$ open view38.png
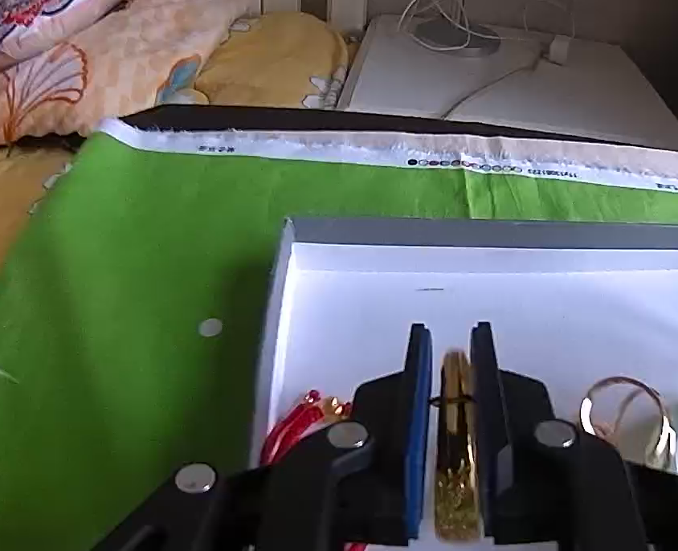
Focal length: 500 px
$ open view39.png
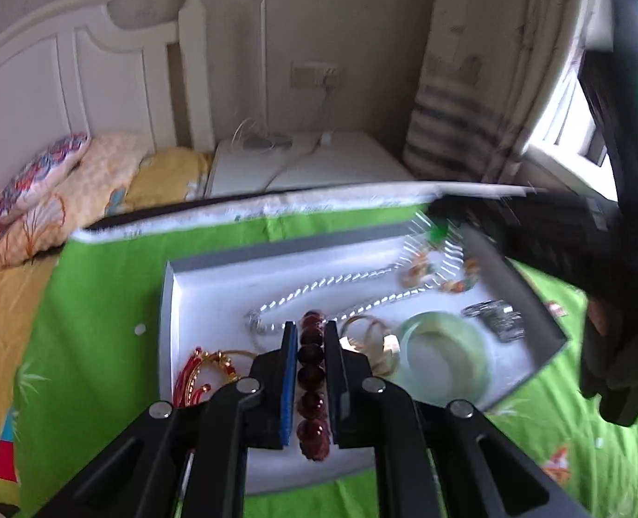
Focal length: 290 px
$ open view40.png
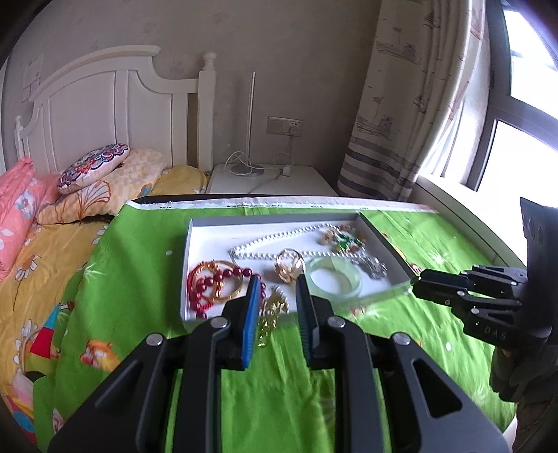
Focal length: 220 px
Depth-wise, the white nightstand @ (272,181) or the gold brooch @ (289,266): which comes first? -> Should be the gold brooch.
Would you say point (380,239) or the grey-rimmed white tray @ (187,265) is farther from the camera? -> Point (380,239) sits farther back.
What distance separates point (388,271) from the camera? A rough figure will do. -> That's 288 mm.
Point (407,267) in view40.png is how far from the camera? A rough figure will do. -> That's 262 mm.
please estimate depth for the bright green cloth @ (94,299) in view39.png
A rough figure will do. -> Approximately 198 mm.
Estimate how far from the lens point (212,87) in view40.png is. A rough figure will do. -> The depth is 760 mm.
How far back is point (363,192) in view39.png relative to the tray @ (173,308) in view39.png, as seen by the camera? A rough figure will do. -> 156 mm farther.
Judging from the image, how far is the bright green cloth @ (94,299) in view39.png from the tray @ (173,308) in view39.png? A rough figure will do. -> It comes to 96 mm.
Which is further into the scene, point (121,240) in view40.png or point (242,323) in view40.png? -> Point (121,240) in view40.png is the more distant one.
